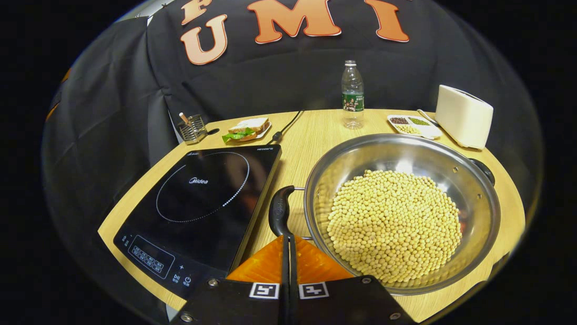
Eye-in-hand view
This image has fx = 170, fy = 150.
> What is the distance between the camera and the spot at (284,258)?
3.9 in
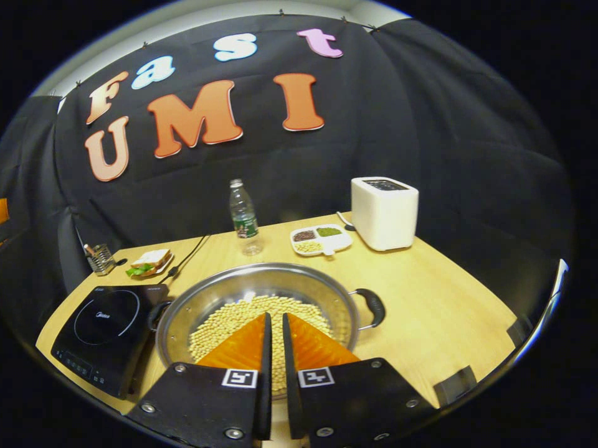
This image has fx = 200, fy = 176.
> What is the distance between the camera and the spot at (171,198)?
26.3 in
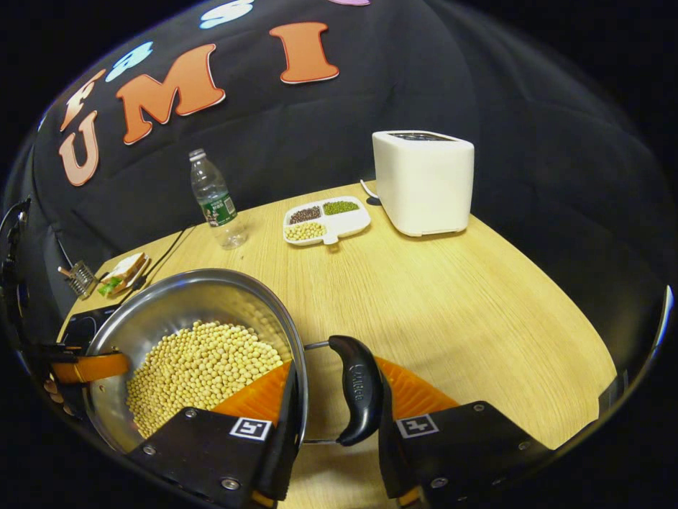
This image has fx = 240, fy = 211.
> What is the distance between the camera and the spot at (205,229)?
21.1 in
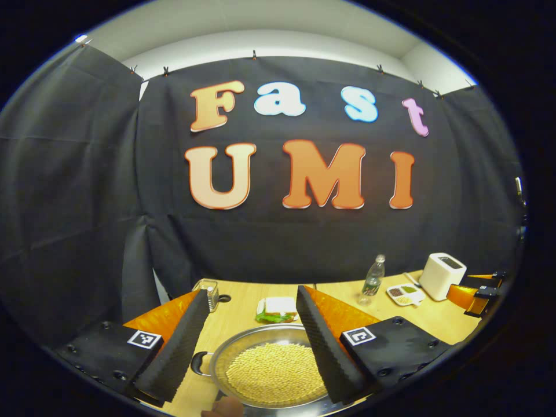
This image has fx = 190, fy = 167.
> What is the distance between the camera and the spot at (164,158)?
30.0 in
